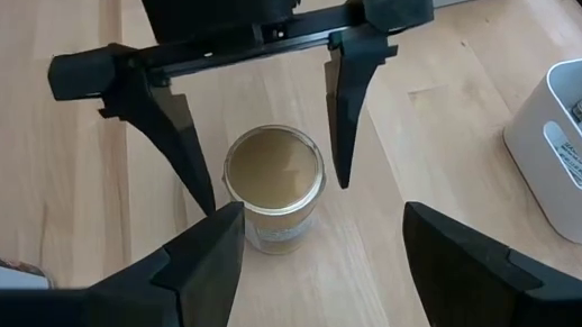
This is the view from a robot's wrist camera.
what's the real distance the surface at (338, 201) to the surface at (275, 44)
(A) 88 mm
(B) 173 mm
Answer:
(B)
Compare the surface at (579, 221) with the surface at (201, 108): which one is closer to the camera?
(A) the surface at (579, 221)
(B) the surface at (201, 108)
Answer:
(A)
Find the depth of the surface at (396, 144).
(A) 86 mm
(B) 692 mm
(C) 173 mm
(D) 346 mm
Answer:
(D)
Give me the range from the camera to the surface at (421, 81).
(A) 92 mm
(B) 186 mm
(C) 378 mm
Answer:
(C)
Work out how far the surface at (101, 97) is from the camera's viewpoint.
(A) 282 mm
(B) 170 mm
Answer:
(B)
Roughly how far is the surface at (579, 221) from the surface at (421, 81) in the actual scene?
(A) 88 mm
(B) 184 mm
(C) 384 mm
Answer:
(B)
